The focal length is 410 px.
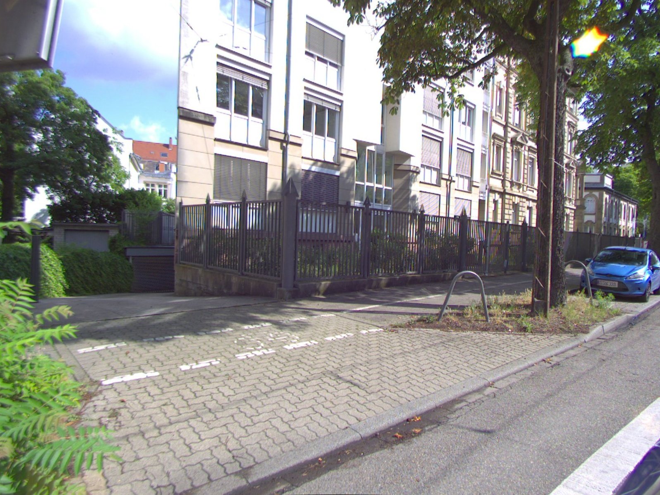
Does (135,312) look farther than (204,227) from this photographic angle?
No

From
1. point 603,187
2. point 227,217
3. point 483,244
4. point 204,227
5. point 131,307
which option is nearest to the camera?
point 131,307

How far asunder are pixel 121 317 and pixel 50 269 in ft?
26.2

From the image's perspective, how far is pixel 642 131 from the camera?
15320 millimetres

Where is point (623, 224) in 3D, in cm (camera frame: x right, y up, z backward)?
(4030, 306, -5538)

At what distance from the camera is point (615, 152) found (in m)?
18.5

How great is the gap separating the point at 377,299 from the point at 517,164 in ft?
88.0

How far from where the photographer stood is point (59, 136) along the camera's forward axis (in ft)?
83.5

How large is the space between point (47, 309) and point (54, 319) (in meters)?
1.26

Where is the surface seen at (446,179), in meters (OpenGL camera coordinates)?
(6.76, 3.83, -23.67)

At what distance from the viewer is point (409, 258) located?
38.6 ft

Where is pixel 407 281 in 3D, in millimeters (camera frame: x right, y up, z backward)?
(2185, -905, -11425)

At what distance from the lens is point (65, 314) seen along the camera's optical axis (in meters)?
6.55

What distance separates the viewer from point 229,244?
35.3 feet

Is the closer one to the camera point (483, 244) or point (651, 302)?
point (651, 302)

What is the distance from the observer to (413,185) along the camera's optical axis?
21530mm

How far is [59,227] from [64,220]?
4.88 m

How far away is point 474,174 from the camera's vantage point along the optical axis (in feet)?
85.1

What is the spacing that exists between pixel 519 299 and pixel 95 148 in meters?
26.7

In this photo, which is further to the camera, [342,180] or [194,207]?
[342,180]

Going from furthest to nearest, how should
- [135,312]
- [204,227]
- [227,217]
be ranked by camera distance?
[204,227], [227,217], [135,312]

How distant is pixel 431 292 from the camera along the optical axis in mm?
10005

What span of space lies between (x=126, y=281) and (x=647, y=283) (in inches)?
885
